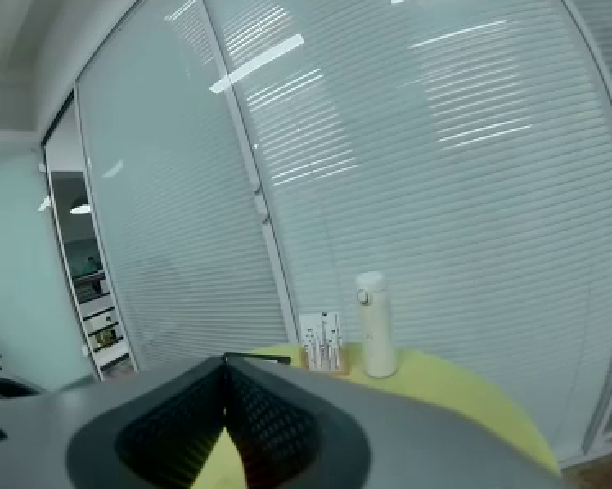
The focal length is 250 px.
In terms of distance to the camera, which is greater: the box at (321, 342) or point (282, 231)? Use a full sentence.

Of the box at (321, 342) and point (282, 231), the more distant from the viewpoint is point (282, 231).

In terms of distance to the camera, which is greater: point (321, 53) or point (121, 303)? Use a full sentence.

Of point (321, 53) and point (121, 303), the more distant from the viewpoint is point (121, 303).

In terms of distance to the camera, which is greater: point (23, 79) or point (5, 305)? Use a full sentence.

Of point (23, 79) and point (5, 305), the more distant from the viewpoint is point (23, 79).

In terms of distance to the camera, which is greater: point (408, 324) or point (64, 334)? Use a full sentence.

Of point (408, 324) and point (64, 334), the more distant from the viewpoint is point (64, 334).

